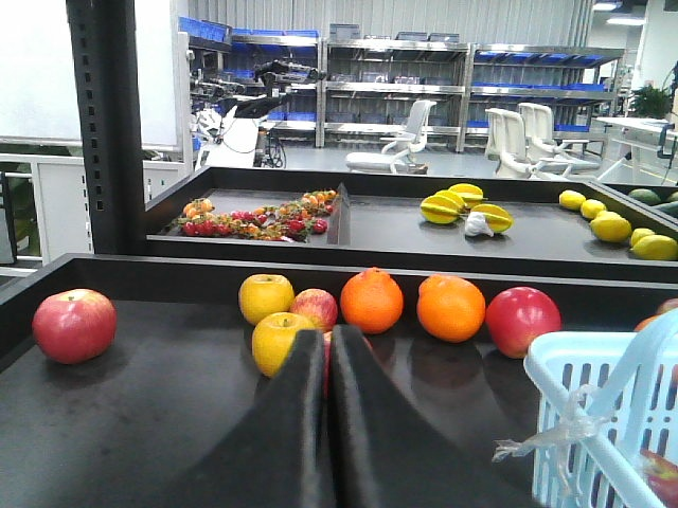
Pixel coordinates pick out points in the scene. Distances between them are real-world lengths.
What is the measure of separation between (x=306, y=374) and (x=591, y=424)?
296 mm

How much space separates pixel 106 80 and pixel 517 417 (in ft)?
2.311

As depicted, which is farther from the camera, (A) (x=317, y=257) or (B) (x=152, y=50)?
(B) (x=152, y=50)

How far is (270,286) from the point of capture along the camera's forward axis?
0.738 metres

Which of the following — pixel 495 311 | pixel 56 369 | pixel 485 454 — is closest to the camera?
pixel 485 454

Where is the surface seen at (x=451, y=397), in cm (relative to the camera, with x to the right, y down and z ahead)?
(14.5, 19.2, 61.2)

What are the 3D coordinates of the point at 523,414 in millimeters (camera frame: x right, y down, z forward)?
(220, 202, 588)

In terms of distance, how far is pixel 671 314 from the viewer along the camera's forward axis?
0.292 meters

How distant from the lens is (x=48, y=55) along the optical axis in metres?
1.426

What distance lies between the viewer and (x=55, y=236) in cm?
164.0

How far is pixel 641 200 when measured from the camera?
1.454 m

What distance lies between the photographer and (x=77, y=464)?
48.2 cm

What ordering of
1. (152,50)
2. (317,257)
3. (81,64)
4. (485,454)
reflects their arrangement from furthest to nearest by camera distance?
(152,50) > (317,257) > (81,64) > (485,454)

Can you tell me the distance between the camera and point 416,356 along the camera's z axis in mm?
702

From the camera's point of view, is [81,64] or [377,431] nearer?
[377,431]

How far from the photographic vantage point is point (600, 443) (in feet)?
1.043

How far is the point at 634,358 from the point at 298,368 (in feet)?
0.918

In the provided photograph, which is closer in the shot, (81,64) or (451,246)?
(81,64)

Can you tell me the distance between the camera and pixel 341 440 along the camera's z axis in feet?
0.258

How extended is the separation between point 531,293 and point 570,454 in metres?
0.329

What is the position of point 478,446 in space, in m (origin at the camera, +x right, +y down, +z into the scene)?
(0.153, 0.215, 0.531)

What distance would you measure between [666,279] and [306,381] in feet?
3.235

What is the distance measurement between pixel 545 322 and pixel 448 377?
0.142 meters
